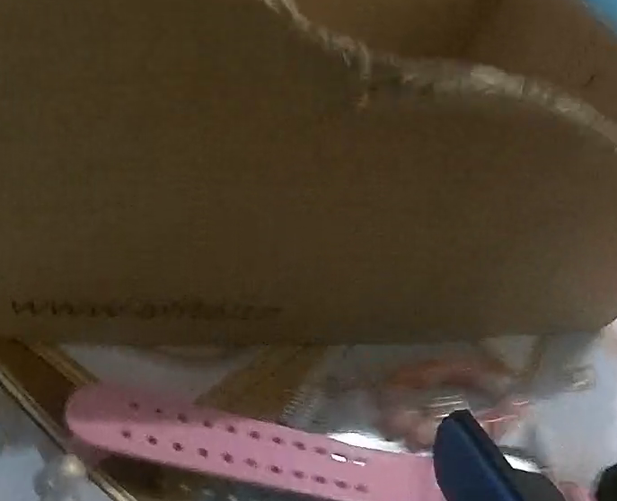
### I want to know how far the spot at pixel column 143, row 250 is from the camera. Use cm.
12.2 cm.

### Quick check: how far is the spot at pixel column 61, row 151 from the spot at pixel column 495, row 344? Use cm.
19.1 cm.

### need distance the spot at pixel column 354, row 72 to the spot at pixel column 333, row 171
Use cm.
2.6 cm.

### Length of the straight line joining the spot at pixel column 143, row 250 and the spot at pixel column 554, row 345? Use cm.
20.1 cm.

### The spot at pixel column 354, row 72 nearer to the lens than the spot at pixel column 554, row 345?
Yes.

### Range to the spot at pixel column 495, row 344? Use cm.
22.4 cm.

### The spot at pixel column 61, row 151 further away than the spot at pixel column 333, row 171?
No.

